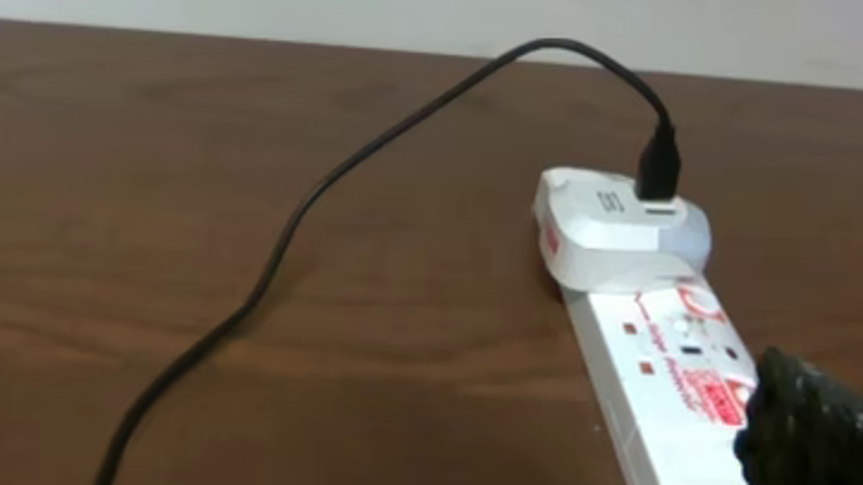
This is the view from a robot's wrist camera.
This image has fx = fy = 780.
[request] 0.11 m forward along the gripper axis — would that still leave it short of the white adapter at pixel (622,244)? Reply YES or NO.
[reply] YES
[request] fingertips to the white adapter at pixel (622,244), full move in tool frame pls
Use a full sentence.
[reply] Move the gripper 0.120 m to the right, 0.098 m down and 0.213 m forward.
